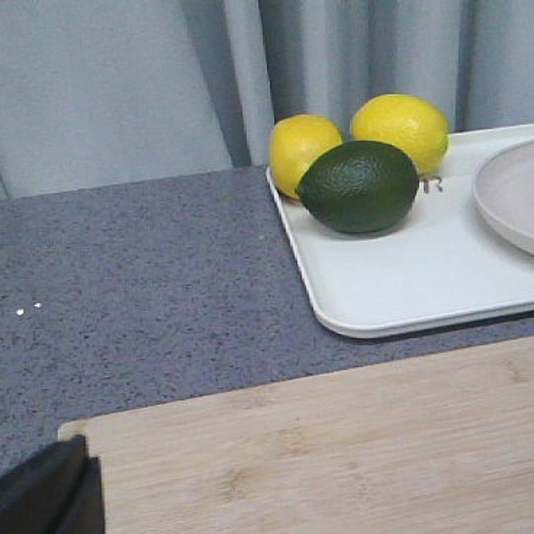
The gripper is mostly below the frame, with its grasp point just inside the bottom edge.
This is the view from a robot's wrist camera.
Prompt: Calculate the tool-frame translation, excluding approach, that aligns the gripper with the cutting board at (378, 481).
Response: Right by 22 millimetres, down by 104 millimetres.

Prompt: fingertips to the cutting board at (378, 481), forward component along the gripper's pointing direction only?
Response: 170 millimetres.

